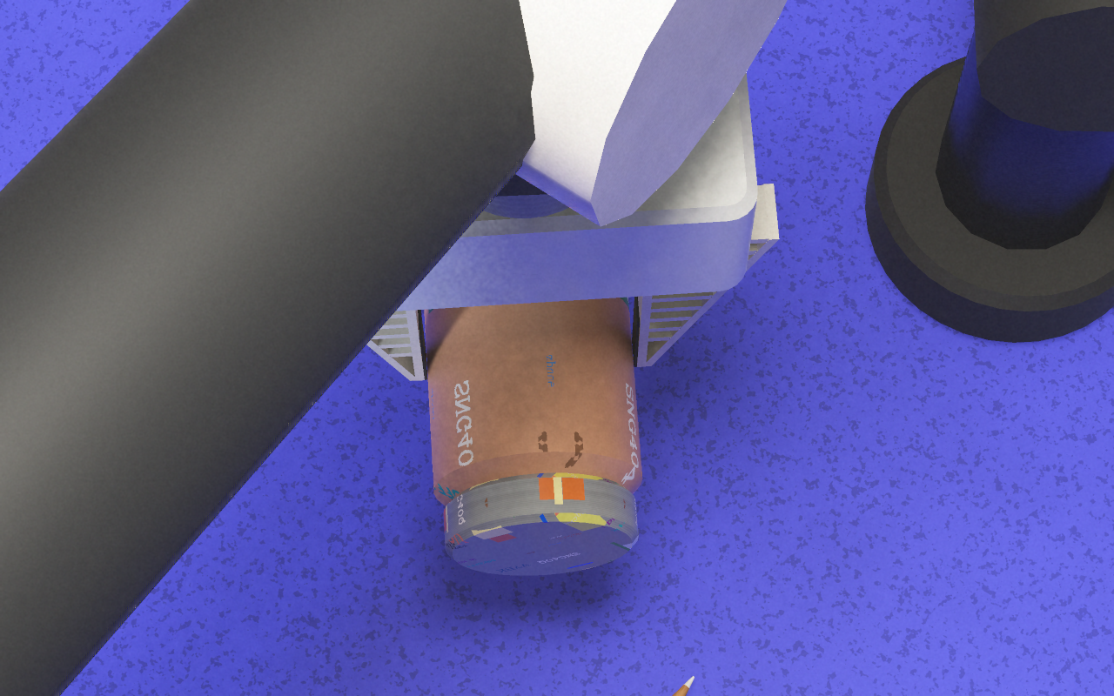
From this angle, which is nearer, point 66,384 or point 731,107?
point 66,384

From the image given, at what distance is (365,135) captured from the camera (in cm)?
59.1

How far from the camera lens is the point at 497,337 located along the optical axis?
35.22 inches

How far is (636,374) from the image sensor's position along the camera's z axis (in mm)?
1065

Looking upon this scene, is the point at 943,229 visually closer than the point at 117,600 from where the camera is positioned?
No

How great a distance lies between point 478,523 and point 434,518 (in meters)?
0.16

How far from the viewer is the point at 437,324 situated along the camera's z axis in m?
0.91

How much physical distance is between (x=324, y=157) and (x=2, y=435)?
0.286 feet

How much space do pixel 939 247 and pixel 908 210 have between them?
18mm

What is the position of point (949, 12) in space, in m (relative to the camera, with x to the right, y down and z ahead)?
(0.147, -0.126, 1.126)

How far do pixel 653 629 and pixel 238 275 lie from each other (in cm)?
47.8

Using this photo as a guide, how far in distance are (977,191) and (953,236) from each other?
0.095 feet

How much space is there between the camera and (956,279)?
1.04 meters

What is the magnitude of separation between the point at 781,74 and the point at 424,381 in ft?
0.59

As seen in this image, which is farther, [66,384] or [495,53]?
[495,53]

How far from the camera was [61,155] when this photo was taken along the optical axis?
0.58m

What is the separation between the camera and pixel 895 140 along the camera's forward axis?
1065mm

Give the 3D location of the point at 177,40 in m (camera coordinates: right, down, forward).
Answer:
(-0.076, -0.061, 0.600)

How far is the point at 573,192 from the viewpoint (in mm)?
638

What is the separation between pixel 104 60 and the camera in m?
1.11

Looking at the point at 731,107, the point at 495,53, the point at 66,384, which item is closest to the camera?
the point at 66,384

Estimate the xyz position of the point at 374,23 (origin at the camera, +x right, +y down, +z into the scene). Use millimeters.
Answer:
(-36, -64, 598)

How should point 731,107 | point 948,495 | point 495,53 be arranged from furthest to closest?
point 948,495, point 731,107, point 495,53
